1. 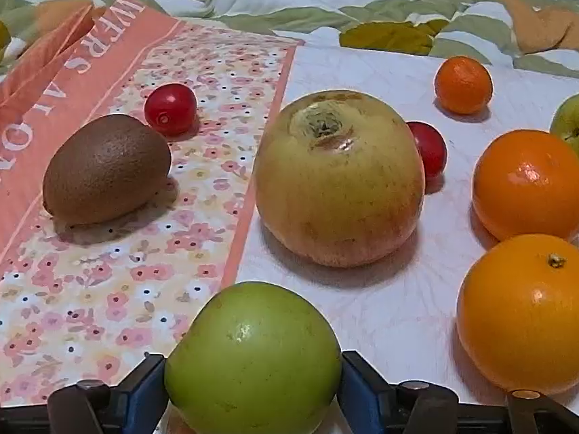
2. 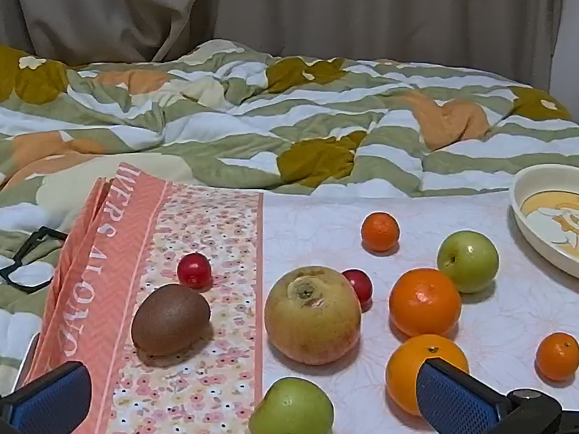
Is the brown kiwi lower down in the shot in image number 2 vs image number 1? yes
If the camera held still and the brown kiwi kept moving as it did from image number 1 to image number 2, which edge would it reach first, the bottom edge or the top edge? the bottom edge
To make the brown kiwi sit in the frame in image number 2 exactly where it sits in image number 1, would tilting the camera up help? no
